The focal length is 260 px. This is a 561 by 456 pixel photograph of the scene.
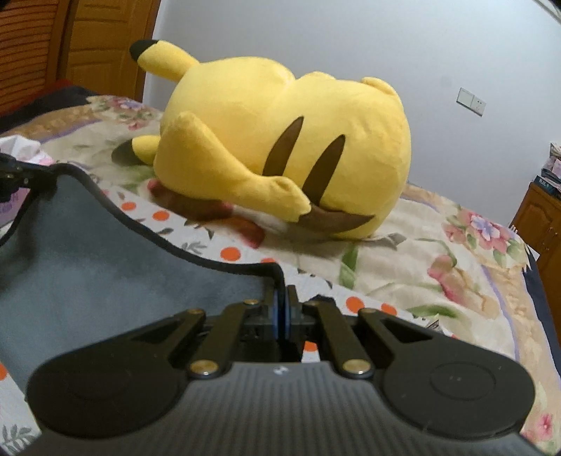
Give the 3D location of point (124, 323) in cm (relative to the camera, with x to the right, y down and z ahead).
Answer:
(-11.2, 6.6, 15.2)

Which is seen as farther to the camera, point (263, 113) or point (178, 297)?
point (263, 113)

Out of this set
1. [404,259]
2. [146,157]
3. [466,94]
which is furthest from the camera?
[466,94]

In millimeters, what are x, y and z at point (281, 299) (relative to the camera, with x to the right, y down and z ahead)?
(0, 33, 120)

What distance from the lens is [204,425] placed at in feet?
0.121

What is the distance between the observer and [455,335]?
251mm

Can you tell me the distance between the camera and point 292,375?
0.178ft

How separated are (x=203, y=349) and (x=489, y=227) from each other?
77.3 cm

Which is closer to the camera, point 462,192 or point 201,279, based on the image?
point 201,279

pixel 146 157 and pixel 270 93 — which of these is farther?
pixel 146 157

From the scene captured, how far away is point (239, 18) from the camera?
1.104 meters

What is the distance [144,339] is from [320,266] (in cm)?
28.5

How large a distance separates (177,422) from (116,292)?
170mm

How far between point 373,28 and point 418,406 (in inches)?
57.84

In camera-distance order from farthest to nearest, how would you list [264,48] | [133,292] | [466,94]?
[264,48], [466,94], [133,292]

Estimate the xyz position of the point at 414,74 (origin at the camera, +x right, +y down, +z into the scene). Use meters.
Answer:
(0.671, -0.789, 1.018)

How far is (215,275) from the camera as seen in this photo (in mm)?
186

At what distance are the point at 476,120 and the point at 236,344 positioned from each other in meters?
1.528

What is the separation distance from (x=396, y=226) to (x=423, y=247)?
0.218ft

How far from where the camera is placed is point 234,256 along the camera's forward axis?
0.264 m

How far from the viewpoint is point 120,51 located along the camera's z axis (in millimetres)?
1072

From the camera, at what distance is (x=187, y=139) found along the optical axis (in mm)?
248

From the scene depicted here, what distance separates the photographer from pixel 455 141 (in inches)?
43.25
